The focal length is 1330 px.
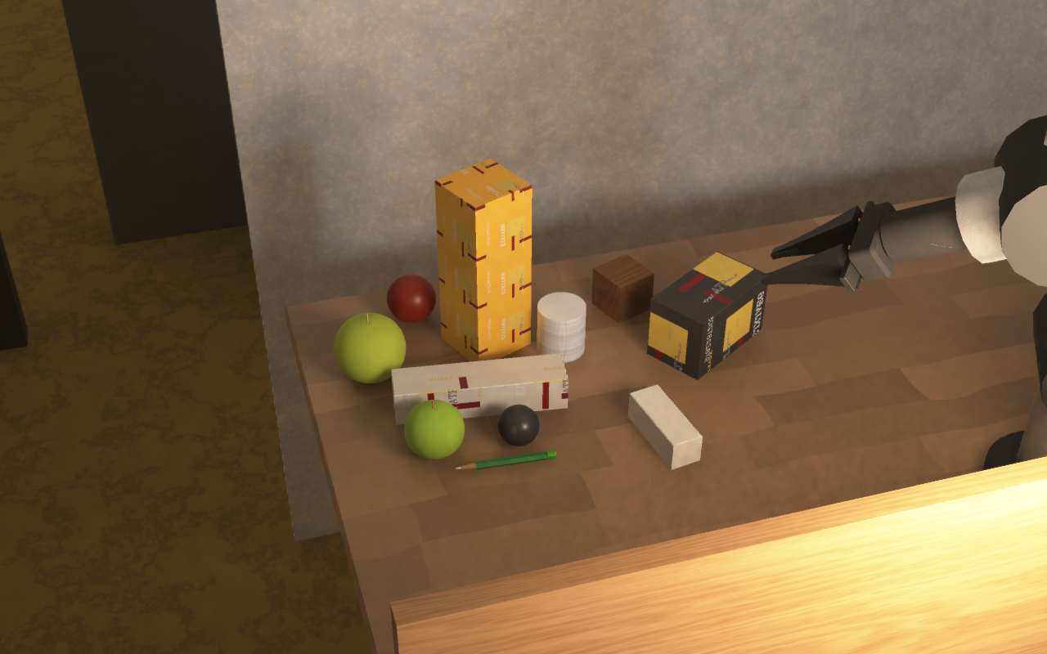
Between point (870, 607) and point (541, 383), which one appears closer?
point (870, 607)

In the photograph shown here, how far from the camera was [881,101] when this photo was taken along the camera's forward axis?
6.781 ft

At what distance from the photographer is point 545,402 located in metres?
1.407

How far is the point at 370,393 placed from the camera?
1435 mm

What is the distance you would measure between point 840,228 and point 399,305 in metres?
0.536

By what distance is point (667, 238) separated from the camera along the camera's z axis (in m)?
2.104

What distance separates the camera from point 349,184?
1.880 meters

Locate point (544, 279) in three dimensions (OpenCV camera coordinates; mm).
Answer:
(25, -58, 1606)

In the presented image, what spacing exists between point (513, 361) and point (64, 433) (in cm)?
136.2

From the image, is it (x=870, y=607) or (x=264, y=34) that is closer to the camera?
(x=870, y=607)

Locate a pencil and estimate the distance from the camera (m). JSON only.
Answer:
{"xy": [510, 460], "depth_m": 1.342}

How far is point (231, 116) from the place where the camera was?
9.411 ft

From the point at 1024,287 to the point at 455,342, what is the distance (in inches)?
27.06

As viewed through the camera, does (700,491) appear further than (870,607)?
Yes

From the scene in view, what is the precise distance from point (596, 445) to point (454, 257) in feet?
0.819

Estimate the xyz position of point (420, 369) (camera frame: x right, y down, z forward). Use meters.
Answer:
(-0.108, 0.044, 1.405)

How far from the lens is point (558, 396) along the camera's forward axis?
1.404m

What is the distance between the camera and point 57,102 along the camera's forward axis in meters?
3.510
